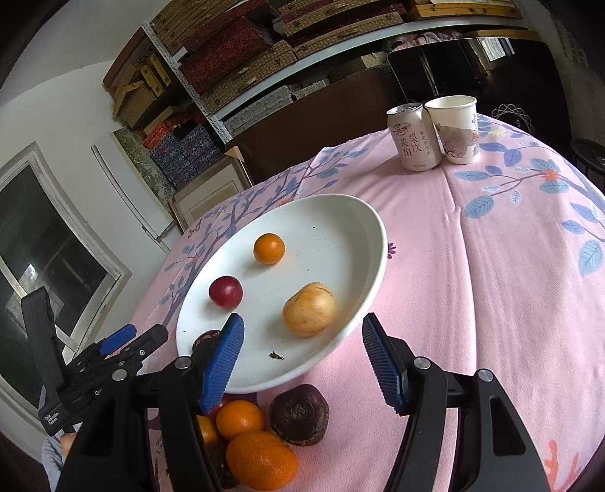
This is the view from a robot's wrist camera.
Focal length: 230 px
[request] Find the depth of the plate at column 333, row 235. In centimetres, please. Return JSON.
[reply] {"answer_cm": 26.6}
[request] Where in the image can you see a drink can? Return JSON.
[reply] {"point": [414, 138]}
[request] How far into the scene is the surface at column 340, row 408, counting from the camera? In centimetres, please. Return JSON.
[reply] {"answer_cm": 13.4}
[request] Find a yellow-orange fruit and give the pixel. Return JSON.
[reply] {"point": [309, 314]}
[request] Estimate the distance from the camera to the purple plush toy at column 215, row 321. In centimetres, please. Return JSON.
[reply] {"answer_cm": null}
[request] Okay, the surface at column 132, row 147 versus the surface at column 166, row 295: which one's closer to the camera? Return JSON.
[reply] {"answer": "surface at column 166, row 295"}
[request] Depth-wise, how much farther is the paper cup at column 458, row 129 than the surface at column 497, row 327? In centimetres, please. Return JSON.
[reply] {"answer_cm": 9.5}
